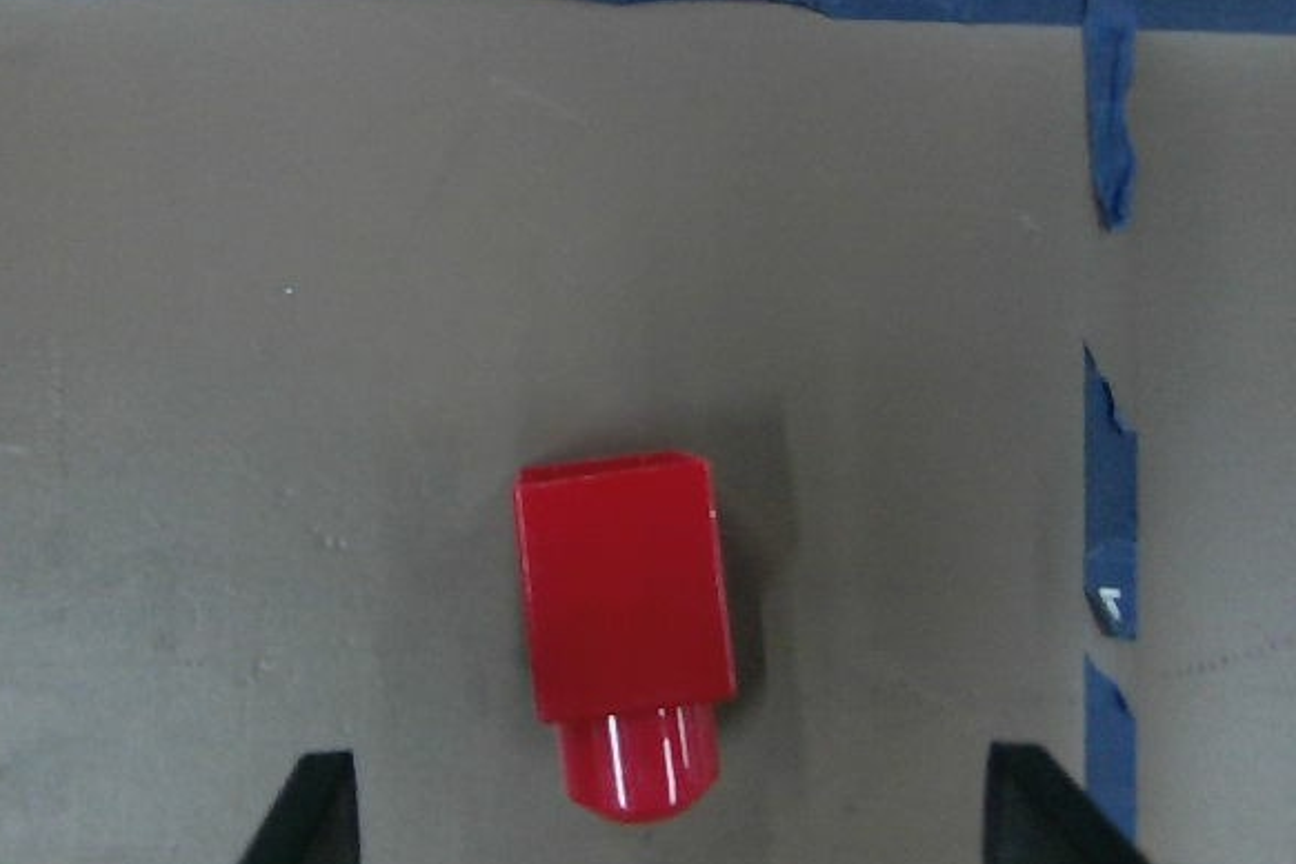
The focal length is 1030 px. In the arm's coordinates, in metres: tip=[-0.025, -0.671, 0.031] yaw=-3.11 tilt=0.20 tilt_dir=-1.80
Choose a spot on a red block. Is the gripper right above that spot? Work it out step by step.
Red block: pixel (621, 560)
Spot straight below the gripper: (663, 766)
Error right in the image ≈ -0.006 m
Error up in the image ≈ 0.032 m
Image right, in the arm's axes = (cos(yaw), sin(yaw)) = (cos(-3.11), sin(-3.11)) = (-1.000, -0.032)
Image up, in the arm's axes = (-sin(yaw), cos(yaw)) = (0.032, -1.000)
Move = error right * image right + error up * image up = -0.006 * (-1.000, -0.032) + 0.032 * (0.032, -1.000) = (0.007, -0.032) m
New position = tip + move = (-0.025, -0.671) + (0.007, -0.032) = (-0.018, -0.703) m
Distance to move = sqrt(0.007^2 + (-0.032)^2) = 0.033 m
Lined up (within 0.02 m)? 0.033 >= 0.02, so no
